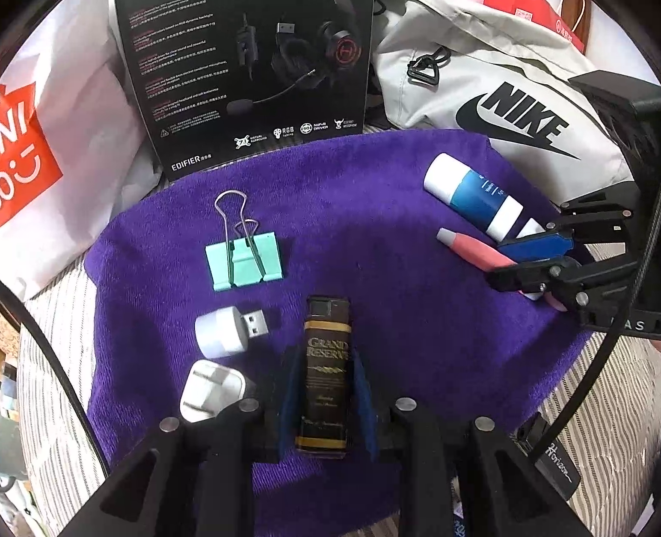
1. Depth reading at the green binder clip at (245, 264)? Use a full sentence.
Judging by eye, the green binder clip at (245, 264) is 14.2 cm from the camera.
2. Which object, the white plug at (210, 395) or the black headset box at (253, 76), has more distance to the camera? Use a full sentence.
Of the white plug at (210, 395) and the black headset box at (253, 76), the one farther from the camera is the black headset box.
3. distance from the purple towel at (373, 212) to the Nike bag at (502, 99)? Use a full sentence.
Measured point to point, the purple towel at (373, 212) and the Nike bag at (502, 99) are 18.8 cm apart.
